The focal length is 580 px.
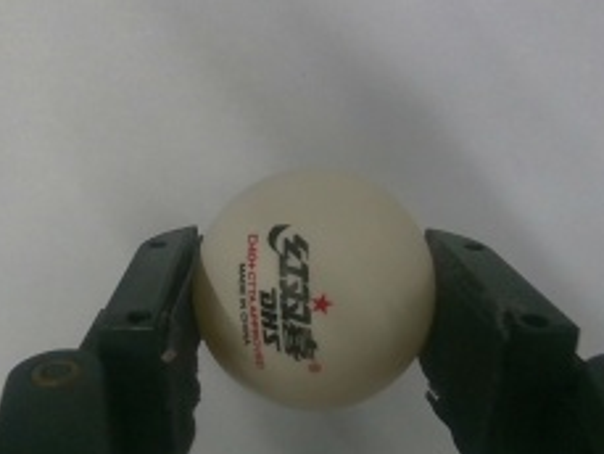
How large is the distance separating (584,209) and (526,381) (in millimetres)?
118

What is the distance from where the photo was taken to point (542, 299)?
0.081 metres

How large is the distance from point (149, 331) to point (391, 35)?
132 mm

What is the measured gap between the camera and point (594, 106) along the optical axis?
181mm

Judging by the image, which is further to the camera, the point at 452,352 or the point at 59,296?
the point at 59,296

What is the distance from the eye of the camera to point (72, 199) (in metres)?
0.155

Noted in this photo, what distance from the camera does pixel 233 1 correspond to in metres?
0.169

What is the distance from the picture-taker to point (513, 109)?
0.580 feet

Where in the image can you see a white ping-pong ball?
[312,289]

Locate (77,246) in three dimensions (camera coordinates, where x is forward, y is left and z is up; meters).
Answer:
(0.154, 0.062, -0.005)

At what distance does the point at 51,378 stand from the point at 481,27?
0.160 metres

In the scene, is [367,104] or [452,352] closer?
[452,352]

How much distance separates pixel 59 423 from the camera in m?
0.059

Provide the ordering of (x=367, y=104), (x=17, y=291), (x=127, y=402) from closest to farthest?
(x=127, y=402), (x=17, y=291), (x=367, y=104)

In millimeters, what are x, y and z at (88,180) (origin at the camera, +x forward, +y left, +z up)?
(157, 60, 13)

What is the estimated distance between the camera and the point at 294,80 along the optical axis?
0.168m

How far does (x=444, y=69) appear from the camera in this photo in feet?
0.575

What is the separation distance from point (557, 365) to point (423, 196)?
0.326ft
